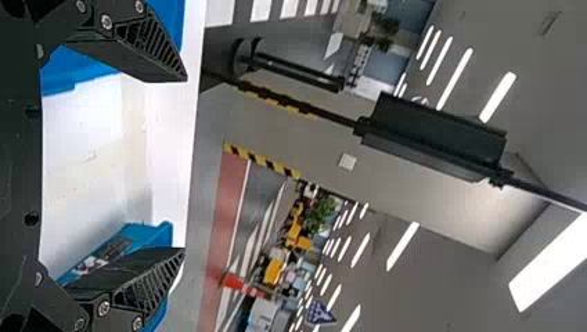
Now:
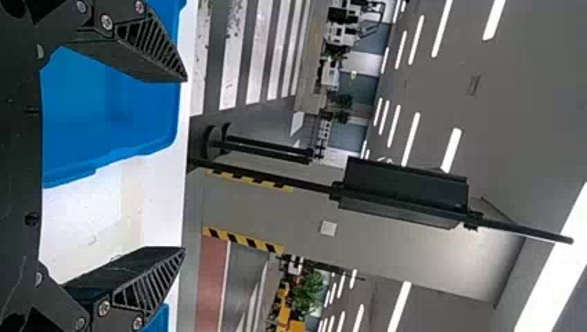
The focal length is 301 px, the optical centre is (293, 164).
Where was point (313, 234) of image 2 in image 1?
[332, 166]
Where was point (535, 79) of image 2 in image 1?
out of view
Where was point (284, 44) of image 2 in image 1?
out of view
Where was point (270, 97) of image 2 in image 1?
[308, 12]
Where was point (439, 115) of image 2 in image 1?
[497, 55]
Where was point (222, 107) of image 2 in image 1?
[253, 18]
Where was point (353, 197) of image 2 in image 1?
[379, 135]
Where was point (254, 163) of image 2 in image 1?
[281, 85]
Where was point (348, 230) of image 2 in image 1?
[367, 166]
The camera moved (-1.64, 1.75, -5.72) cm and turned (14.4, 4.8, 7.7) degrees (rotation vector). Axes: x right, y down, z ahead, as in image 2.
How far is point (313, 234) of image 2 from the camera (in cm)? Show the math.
Same point in image 1: (332, 166)
Lens distortion: small
With the camera's turn undone = (332, 166) rotated by (-14.4, -4.8, -7.7) degrees = (312, 239)
Disparity in y = 239 - 234 = 5 px, too small to triangulate
Depth: about 266.7 cm
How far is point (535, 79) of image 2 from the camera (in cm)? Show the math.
Same point in image 1: out of view, so can't triangulate
Depth: about 270.9 cm
